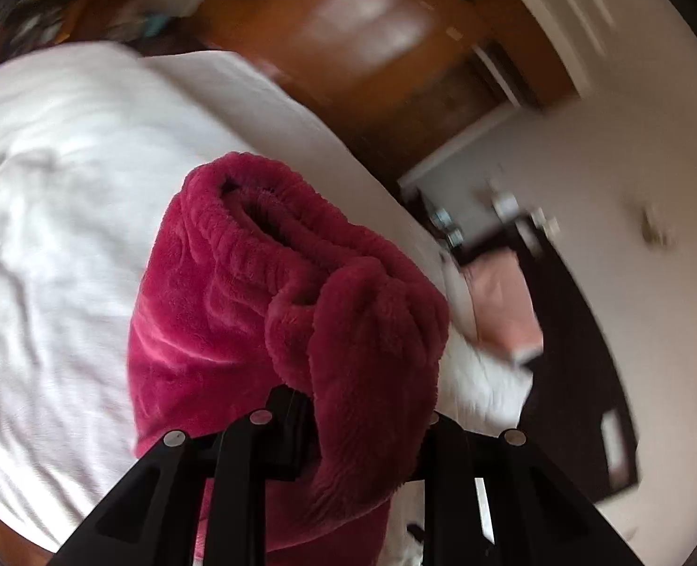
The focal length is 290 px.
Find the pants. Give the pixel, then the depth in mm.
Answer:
(278, 283), 90 mm

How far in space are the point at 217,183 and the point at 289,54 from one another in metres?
2.722

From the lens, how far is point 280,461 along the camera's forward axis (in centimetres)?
6.4

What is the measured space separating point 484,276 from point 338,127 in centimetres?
189.6

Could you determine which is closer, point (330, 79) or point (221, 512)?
point (221, 512)

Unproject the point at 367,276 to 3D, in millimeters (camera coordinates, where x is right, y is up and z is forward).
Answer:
(6, 2, 83)

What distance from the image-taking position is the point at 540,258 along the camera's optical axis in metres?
1.339

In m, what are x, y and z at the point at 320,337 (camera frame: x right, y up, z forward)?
(-0.007, -0.014, 0.075)

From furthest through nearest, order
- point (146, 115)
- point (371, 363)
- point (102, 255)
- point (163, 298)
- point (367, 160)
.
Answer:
point (367, 160)
point (146, 115)
point (102, 255)
point (163, 298)
point (371, 363)

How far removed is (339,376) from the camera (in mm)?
71

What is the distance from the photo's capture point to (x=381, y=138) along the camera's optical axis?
3.115m

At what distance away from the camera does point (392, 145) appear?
10.384 ft

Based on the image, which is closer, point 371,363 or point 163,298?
point 371,363

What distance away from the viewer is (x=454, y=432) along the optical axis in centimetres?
7.1

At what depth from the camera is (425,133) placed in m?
3.000

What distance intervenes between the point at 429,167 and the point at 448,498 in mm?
3508

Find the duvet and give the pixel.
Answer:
(51, 212)

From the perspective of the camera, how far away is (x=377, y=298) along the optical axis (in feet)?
0.264

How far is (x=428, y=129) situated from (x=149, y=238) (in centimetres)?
341.1
